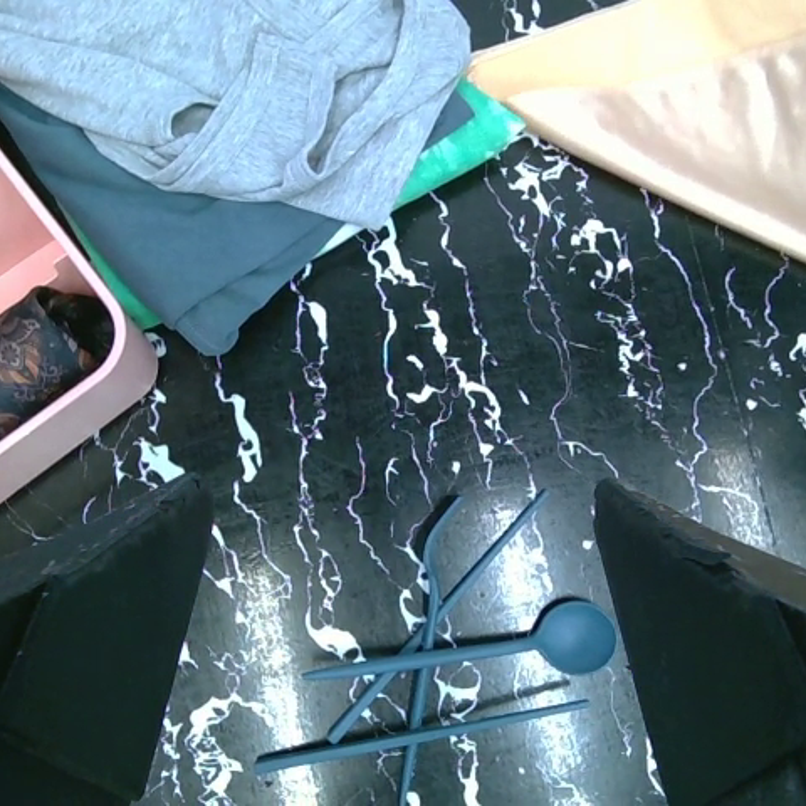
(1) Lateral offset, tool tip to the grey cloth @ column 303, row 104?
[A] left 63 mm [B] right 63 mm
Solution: A
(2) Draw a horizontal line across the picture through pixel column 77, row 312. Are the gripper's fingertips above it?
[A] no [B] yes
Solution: A
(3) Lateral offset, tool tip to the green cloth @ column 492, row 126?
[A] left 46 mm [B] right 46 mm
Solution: B
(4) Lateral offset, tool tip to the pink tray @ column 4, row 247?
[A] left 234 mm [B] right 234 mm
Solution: A
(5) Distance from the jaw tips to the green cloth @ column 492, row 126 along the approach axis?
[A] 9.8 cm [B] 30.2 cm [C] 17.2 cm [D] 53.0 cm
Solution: B
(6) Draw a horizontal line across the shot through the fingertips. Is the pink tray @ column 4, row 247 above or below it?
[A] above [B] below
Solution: A
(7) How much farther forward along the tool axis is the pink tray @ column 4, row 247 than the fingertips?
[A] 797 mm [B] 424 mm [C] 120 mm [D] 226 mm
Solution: D
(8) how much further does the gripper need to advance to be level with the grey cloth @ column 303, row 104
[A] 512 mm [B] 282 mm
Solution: B
